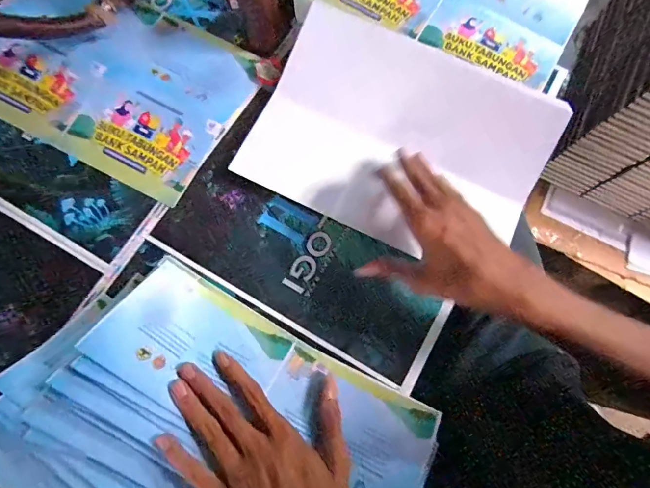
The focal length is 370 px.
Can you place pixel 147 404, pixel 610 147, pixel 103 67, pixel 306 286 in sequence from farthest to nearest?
1. pixel 610 147
2. pixel 103 67
3. pixel 306 286
4. pixel 147 404

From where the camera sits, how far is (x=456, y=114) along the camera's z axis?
394 millimetres

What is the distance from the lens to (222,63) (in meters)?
0.459

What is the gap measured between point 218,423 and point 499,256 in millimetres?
271

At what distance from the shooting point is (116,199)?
41.9 cm

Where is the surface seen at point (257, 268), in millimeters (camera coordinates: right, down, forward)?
(-70, 25, 399)

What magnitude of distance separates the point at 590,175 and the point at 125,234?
3.743 feet

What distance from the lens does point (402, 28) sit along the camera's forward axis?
0.423 metres

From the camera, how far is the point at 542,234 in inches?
40.91

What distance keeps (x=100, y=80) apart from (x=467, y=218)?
1.415 ft

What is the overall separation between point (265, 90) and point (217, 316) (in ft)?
0.862

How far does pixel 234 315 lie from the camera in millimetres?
381

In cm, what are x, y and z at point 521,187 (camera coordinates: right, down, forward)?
(21.1, -6.0, 38.6)

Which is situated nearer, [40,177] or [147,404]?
[147,404]

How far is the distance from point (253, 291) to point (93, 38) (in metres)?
0.346

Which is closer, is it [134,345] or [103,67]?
[134,345]

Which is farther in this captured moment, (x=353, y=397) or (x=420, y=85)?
(x=420, y=85)

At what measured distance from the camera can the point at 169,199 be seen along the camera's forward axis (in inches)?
16.39

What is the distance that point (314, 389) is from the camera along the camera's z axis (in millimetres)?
358

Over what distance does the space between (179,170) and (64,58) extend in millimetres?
194

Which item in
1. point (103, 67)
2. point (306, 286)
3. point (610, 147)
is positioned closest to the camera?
point (306, 286)

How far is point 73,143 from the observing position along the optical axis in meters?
0.434

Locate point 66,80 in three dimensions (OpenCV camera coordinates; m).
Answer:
(-0.294, -0.187, 0.446)
